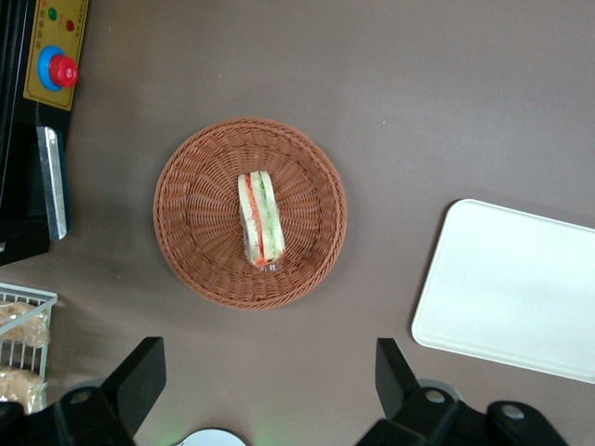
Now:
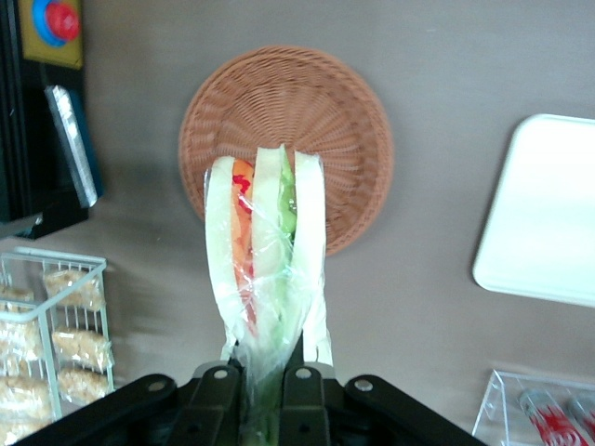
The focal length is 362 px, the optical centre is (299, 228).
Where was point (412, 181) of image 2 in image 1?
[362, 243]
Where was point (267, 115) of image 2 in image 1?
[240, 173]
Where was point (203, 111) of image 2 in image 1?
[182, 163]
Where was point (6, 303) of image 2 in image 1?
out of view
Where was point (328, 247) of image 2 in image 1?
[284, 297]
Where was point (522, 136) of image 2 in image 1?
[453, 214]
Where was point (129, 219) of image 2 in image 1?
[91, 256]
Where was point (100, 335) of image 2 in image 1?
[36, 375]
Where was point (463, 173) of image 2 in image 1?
[405, 240]
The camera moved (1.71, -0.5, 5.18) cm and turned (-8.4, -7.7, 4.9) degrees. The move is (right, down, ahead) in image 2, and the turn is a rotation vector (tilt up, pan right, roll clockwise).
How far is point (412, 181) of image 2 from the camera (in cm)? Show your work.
In image 1: (362, 243)
Lens distortion: small
Corrected for the turn = (362, 243) rotated by (8.4, 7.7, -4.9) degrees = (413, 182)
Disparity in x = 413 - 412 = 1 px, too small to triangulate
Estimated depth ~ 53.4 cm
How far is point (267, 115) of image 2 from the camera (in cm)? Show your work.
In image 1: (240, 173)
Lens distortion: small
Corrected for the turn = (240, 173) rotated by (8.4, 7.7, -4.9) degrees = (281, 122)
Disparity in x = 281 - 267 = 14 px
Pixels from centre = 281 - 299 = -18 px
Depth = (focal length * move right - pixels from centre * move ahead) / disparity = (362 * 1.71 - (-18) * 5.18) / 14 = (619.02 - (-93.24)) / 14 = 712.26 / 14 = 50.9 cm
